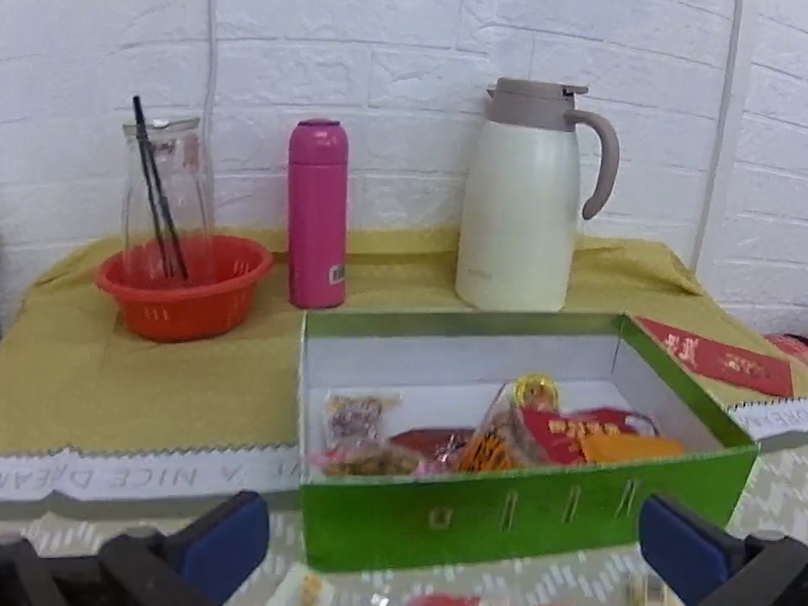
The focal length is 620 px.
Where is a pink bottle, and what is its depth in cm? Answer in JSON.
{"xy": [318, 144], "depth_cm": 57.8}
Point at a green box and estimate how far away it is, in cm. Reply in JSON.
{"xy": [443, 361], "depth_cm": 51.0}
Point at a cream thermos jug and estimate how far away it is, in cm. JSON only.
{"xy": [521, 188], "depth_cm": 62.8}
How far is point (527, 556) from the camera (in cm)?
35.0
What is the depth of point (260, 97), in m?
0.615
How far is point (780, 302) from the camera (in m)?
0.949
